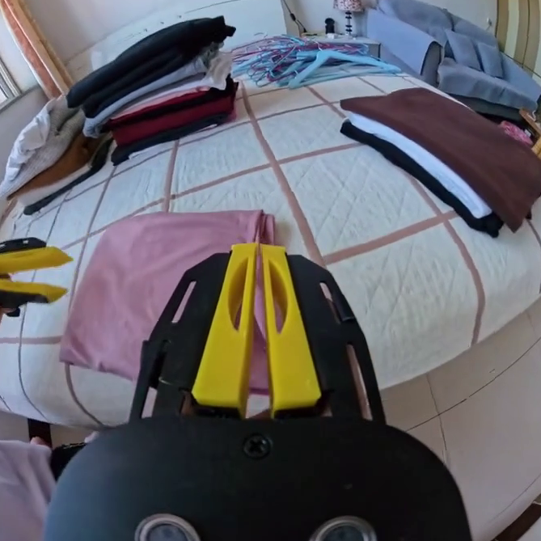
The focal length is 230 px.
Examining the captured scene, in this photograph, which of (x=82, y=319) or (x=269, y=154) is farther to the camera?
(x=269, y=154)

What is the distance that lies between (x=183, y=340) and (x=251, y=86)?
675 mm

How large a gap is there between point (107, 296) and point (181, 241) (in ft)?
0.361

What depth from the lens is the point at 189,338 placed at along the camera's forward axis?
0.073m

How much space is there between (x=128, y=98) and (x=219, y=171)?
23.7 centimetres

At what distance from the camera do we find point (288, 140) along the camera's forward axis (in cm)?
32.0

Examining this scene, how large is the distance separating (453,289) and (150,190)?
41.5cm

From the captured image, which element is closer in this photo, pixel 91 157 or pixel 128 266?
pixel 128 266

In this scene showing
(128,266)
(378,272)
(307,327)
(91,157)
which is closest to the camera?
(307,327)

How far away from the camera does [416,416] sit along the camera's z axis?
492mm

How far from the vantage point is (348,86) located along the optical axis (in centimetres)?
41.9

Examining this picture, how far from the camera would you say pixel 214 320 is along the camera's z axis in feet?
0.261

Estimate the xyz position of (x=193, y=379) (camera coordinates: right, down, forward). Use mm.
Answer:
(-23, 33, 62)

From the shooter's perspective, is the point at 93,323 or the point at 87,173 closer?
the point at 93,323

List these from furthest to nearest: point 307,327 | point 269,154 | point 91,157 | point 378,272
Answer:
point 91,157
point 269,154
point 378,272
point 307,327

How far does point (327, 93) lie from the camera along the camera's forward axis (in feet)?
1.334

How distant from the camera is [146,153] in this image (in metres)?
0.393

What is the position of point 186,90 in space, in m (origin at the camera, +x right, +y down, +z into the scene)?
(-0.142, -0.314, 0.307)

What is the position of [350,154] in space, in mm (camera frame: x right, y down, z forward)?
(112, -162, 284)

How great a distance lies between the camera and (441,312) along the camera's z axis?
0.587 ft

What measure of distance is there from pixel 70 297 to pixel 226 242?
23.9 centimetres

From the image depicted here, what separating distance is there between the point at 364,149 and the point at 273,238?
0.203 meters

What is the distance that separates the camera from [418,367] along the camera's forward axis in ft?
0.640
